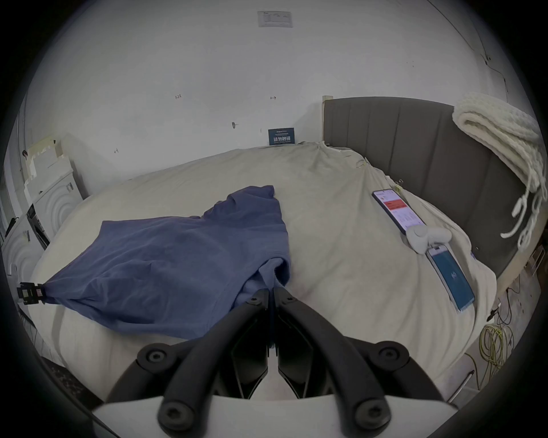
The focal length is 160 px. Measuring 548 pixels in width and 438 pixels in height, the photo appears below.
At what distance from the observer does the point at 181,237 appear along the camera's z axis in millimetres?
284

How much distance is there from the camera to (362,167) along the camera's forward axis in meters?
0.519

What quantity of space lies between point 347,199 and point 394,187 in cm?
17.8

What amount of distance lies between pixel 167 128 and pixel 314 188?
3.500 feet

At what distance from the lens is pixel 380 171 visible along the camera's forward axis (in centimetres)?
45.4

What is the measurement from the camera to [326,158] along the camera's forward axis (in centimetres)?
64.0

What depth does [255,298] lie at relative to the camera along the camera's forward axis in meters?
0.091

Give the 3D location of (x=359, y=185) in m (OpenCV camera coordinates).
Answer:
(0.254, -0.100, 0.433)

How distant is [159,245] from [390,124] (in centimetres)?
73.2

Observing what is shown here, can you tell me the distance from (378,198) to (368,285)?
26.4 cm

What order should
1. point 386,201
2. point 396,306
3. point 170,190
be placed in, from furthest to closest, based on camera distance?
point 170,190
point 386,201
point 396,306

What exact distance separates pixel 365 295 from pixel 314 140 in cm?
111.8

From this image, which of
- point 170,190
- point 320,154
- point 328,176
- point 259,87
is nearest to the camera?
point 328,176

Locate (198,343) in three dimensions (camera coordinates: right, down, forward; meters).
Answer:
(-0.032, 0.052, 0.050)

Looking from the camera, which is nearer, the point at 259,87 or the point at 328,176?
the point at 328,176

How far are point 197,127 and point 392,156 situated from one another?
108.9cm

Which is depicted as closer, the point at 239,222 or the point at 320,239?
the point at 320,239

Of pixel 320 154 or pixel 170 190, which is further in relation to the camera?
pixel 320 154

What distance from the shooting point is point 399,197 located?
36.4 centimetres

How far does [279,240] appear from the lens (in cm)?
28.3

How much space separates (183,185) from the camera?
0.570 metres

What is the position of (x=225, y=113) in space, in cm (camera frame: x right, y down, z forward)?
(-31.8, -68.6, 87.0)

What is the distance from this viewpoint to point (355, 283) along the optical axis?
0.218 m
